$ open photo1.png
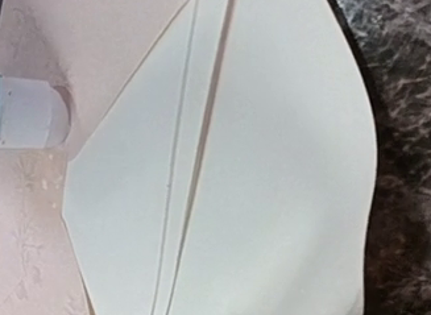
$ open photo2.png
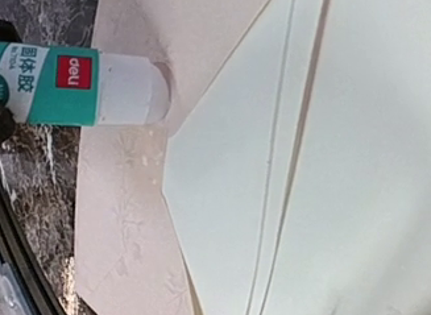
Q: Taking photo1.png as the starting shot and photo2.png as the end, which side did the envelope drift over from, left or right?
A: left
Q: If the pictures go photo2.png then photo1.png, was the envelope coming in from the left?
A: no
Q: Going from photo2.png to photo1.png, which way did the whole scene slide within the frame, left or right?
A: left
